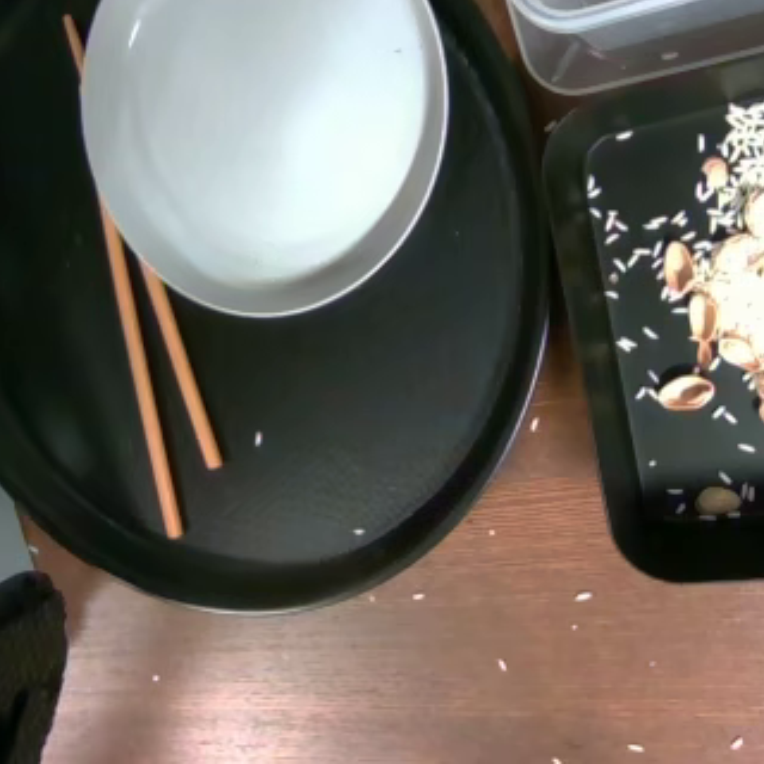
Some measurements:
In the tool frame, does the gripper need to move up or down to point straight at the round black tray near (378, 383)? Down.
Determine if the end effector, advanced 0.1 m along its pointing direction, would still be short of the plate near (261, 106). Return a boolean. True
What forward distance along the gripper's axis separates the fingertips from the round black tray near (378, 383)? 0.252 m.
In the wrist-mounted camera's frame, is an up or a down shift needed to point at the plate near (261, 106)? Up.
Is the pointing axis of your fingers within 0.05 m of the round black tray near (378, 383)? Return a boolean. False
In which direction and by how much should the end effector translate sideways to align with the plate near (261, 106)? 0.081 m left.
